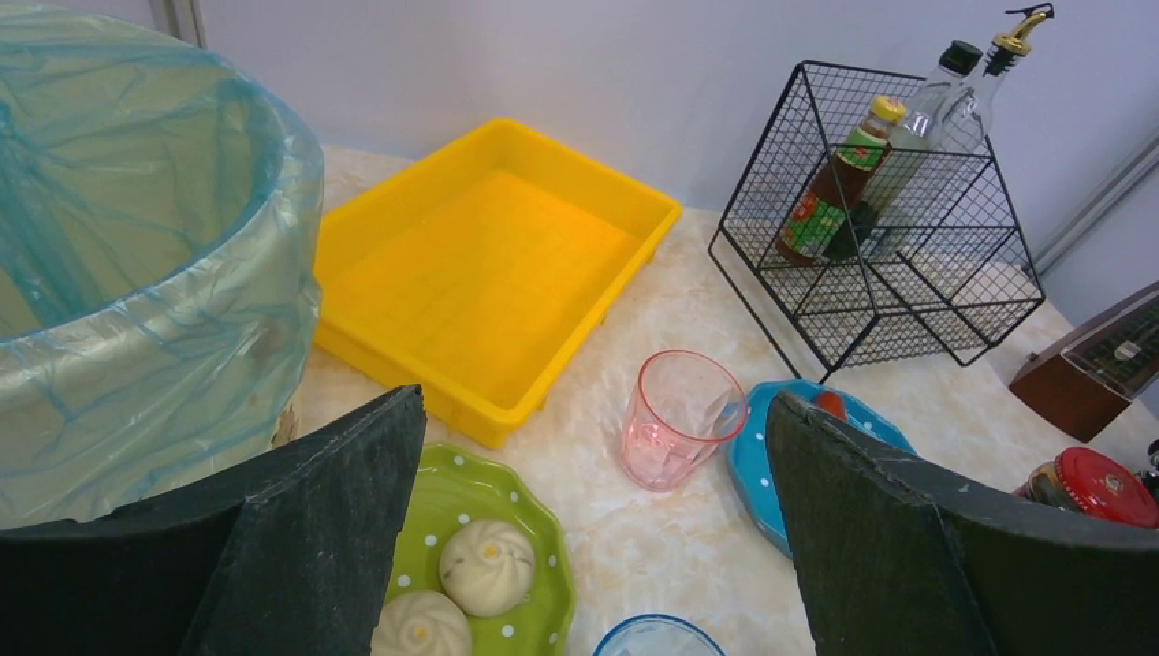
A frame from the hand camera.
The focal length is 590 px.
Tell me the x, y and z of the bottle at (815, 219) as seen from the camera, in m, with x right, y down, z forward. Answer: 0.248, -0.119, 0.643
